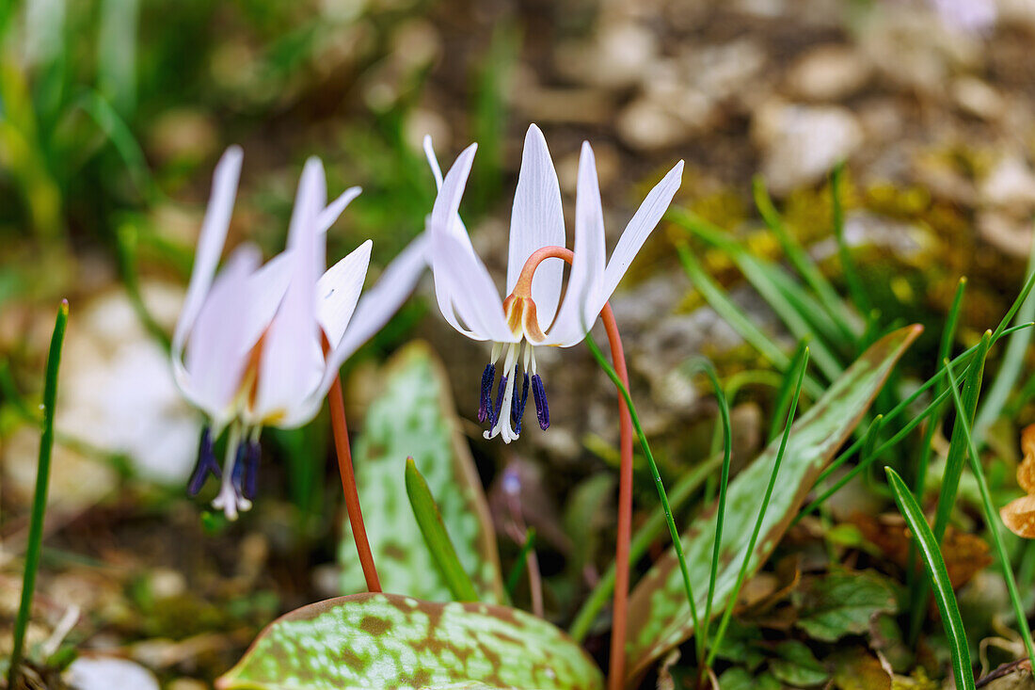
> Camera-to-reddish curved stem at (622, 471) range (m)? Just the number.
0.199
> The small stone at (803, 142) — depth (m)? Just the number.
0.343
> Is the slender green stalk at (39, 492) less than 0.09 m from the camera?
no
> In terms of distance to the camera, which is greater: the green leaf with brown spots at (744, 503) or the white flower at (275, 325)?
green leaf with brown spots
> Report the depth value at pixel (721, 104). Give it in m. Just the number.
0.381
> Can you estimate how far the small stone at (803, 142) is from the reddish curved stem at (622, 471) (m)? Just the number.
0.188
